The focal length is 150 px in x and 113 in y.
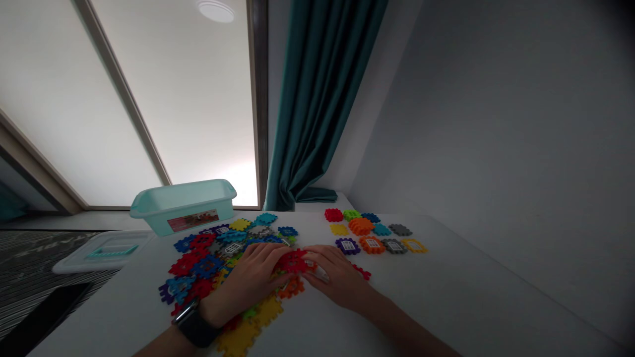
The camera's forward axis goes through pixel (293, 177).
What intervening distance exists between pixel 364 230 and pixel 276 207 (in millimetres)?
813

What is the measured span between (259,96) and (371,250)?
1.035m

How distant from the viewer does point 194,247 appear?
382 mm

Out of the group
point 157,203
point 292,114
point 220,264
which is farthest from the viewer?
point 292,114

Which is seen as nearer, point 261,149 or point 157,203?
point 157,203

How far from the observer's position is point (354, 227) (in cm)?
47.7

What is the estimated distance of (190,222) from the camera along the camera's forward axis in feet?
1.439

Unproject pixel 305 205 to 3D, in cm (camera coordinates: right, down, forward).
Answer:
(8.2, 25.3, 105.2)

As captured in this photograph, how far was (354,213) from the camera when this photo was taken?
0.551 meters

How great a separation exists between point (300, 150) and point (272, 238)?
66.4 centimetres

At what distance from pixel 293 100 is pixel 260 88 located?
248 mm

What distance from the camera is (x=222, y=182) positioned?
21.22 inches

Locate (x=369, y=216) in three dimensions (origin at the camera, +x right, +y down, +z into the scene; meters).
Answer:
(0.274, 0.184, 0.559)

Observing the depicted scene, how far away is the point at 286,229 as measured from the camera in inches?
17.96

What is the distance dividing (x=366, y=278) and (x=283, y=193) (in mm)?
848

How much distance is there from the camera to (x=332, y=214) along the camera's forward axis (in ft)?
1.746

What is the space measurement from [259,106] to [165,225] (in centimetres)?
87.1

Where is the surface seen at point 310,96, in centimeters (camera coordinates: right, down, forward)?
(7.9, -51.6, 73.8)

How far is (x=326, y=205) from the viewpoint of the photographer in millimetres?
1057

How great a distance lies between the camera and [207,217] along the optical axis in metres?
0.462

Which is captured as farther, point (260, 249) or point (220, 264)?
point (220, 264)

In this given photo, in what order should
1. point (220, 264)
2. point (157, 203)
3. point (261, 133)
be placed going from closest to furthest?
point (220, 264) → point (157, 203) → point (261, 133)

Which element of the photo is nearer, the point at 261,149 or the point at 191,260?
the point at 191,260
